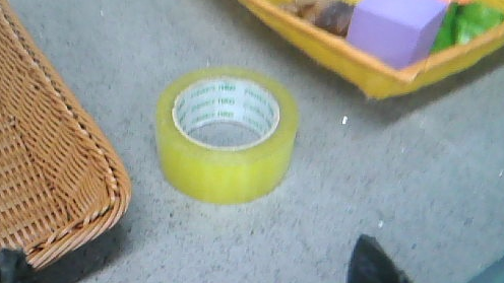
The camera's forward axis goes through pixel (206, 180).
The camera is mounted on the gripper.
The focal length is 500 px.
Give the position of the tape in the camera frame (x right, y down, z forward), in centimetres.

1.9, -4.8, 43.9

